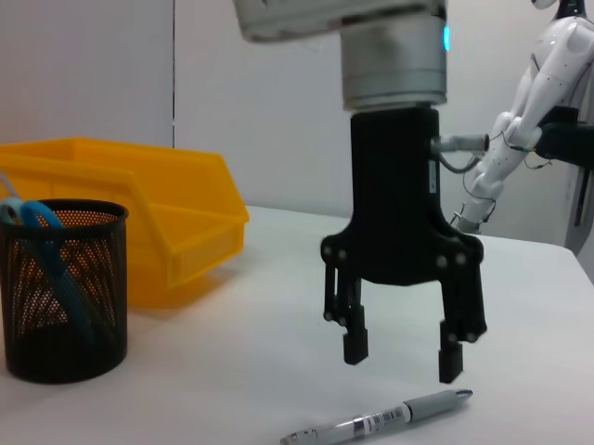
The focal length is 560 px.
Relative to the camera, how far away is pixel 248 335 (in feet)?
1.485

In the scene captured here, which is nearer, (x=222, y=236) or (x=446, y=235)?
(x=446, y=235)

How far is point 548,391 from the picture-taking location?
0.399 meters

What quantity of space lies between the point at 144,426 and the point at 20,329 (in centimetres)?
10.5

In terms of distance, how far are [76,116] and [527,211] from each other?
7.378 feet

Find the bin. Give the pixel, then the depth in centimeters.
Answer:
(139, 223), 45.1 centimeters

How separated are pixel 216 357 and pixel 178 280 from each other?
3.17 inches

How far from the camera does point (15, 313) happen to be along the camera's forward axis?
36.0 centimetres

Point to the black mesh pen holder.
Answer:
[63,287]

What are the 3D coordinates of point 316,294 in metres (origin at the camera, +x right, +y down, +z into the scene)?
(0.025, 0.067, 0.545)

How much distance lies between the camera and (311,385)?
0.387 m

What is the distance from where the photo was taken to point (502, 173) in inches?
75.66

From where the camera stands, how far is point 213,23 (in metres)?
0.850

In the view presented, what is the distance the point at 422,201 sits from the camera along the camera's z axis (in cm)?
29.0

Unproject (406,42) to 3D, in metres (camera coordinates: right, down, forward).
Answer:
(0.056, -0.089, 0.276)

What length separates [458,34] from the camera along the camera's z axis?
2.355m

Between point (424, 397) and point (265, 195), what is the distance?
57.0cm

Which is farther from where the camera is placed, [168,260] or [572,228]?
[572,228]

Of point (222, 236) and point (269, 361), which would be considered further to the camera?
point (222, 236)
